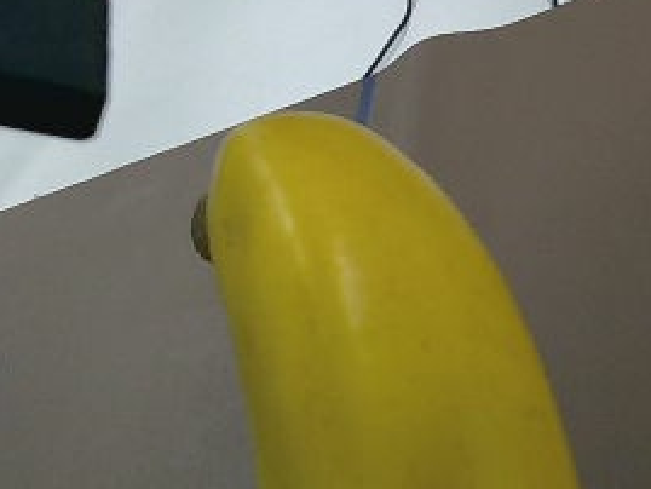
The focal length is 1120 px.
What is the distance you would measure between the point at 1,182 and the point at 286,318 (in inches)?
44.92

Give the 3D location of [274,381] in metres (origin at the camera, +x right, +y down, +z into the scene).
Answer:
(-0.006, 0.016, 0.134)

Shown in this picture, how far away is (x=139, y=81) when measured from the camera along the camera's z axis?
1.171m

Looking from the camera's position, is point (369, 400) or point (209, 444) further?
point (209, 444)

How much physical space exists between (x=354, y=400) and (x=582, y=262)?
0.423m

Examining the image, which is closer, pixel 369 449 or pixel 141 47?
pixel 369 449

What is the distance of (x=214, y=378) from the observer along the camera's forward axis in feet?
2.113

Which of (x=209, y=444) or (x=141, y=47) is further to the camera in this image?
(x=141, y=47)

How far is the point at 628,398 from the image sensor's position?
472 millimetres

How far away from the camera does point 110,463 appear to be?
658 mm

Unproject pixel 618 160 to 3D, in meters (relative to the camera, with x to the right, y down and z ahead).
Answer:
(0.146, -0.042, 0.555)

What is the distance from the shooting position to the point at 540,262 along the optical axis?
0.547 m

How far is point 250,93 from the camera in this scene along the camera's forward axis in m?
1.023

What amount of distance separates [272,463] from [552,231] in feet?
1.431

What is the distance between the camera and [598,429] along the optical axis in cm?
47.3

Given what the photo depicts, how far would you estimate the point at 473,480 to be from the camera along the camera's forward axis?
12.2cm

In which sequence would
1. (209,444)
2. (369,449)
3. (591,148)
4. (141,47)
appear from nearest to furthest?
(369,449) < (591,148) < (209,444) < (141,47)

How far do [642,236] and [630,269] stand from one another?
1.9cm

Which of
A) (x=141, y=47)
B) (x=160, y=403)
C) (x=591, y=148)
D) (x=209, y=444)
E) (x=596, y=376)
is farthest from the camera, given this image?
(x=141, y=47)

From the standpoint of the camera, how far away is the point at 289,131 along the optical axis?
5.98 inches

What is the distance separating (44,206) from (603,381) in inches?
21.43

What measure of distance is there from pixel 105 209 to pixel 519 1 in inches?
14.01

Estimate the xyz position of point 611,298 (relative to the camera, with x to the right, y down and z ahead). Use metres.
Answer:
(0.130, 0.025, 0.508)
